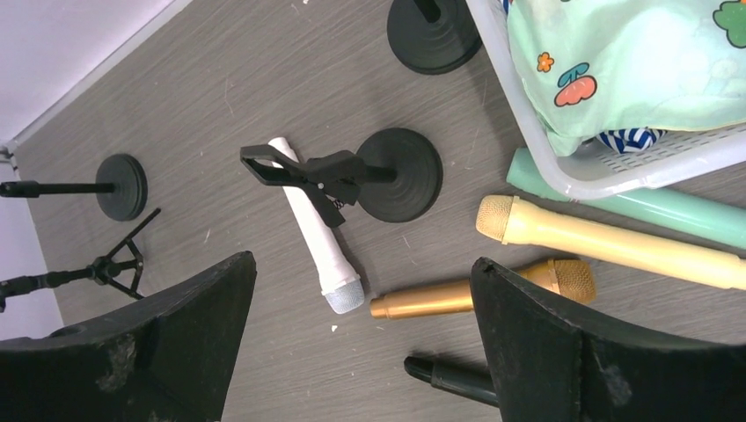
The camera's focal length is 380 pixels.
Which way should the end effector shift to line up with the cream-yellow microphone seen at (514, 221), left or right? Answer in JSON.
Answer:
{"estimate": "right"}
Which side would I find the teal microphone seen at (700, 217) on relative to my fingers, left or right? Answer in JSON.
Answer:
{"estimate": "right"}
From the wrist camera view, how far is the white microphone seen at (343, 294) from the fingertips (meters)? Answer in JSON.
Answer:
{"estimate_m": 0.298}
